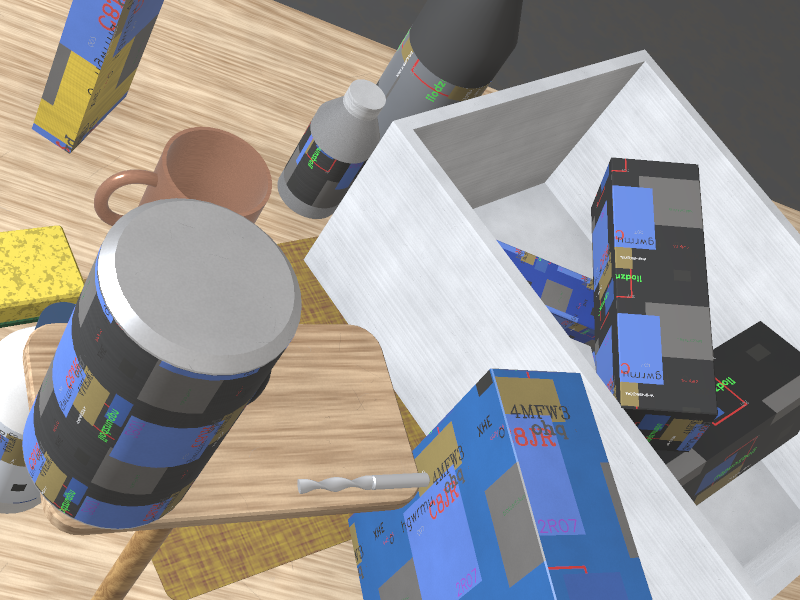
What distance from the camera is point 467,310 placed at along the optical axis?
0.862 metres

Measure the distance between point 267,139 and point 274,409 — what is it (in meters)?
0.558

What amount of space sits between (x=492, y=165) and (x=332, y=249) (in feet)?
0.552

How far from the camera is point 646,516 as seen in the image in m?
0.798

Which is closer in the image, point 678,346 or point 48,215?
point 678,346

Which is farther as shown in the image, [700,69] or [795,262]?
[700,69]

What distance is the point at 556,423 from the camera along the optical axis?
0.709m

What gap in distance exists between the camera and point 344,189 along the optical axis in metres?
0.992

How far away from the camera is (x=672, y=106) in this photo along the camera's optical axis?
103.4 centimetres

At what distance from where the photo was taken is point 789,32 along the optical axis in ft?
9.346

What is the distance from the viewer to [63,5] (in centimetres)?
102.5

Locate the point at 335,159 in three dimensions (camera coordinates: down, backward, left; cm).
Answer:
(-10.9, -95.6, 5.0)

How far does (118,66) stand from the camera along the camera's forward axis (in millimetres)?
914

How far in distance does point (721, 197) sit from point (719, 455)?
24.7cm

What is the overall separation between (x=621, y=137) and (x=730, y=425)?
0.301 meters

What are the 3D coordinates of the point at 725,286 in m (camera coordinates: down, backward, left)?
(-0.012, -1.050, -0.277)

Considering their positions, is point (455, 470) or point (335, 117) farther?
point (335, 117)
